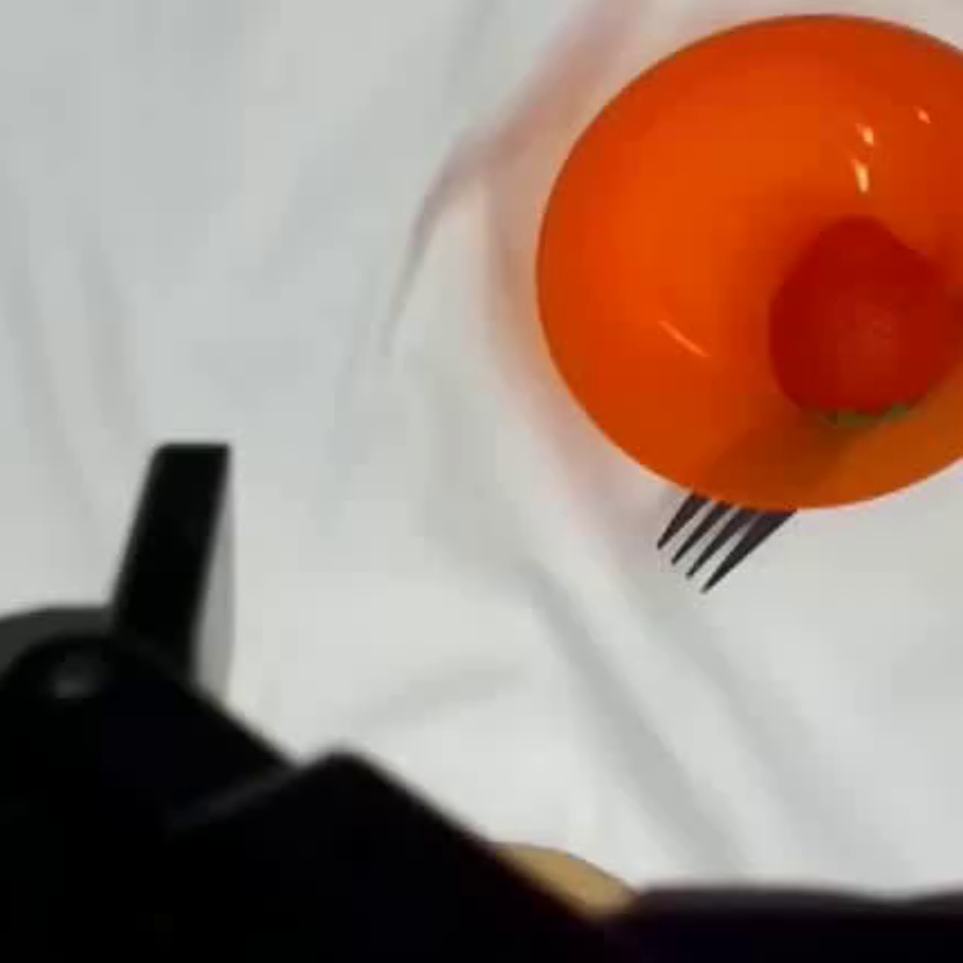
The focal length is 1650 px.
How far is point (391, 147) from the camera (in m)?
0.417
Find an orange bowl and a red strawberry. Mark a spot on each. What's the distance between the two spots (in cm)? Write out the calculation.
Orange bowl: pixel (802, 122), depth ≈ 38.0 cm
Red strawberry: pixel (863, 313), depth ≈ 38.0 cm
Offset in the image plane ≈ 4.6 cm
Depth offset = 38.0 - 38.0 = 0.0 cm
Total distance = sqrt(offset in the image plane^2 + depth offset^2) = sqrt(4.6^2 + 0.0^2) = 4.6 cm
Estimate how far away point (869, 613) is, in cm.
45.3
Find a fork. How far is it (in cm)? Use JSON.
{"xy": [703, 515], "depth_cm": 44.7}
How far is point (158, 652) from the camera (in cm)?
12.0
